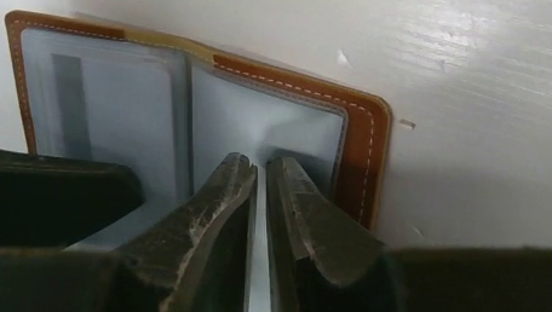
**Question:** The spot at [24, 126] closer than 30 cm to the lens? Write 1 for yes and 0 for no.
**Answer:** 1

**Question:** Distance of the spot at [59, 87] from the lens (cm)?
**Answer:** 19.3

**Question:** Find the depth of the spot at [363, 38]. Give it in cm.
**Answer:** 12.8

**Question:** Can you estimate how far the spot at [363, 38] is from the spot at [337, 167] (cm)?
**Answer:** 3.7

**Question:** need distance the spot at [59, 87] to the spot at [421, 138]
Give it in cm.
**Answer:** 13.5

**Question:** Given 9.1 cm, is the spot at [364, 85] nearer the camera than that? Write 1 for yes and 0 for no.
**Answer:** 0

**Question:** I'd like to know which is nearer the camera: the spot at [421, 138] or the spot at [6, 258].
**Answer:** spot at [6, 258]

